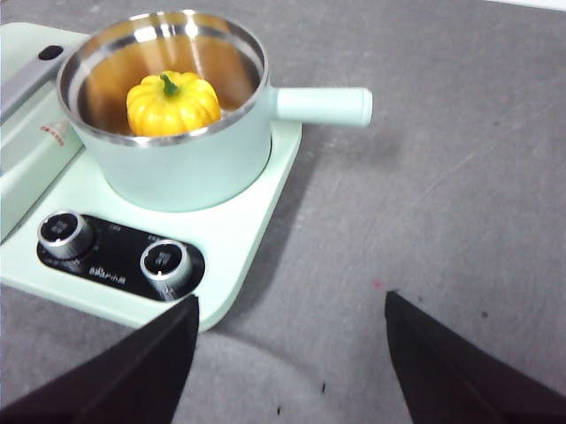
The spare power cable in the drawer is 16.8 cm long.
Find the depth of the dials at x=164, y=261. I need it in cm. Number only.
Answer:
28.5
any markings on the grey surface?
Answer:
yes, small scattered specks and spots
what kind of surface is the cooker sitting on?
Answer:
a dark grey, stained surface
From the camera, how far is the point at x=177, y=159 in cm? Number only.
Answer:
28.1
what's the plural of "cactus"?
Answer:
The plural of "cactus" is "cacti", though "cactuses" is also accepted.
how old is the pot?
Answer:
can't tell from a photo
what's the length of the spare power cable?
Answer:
The spare power cable is 16.8 cm long.
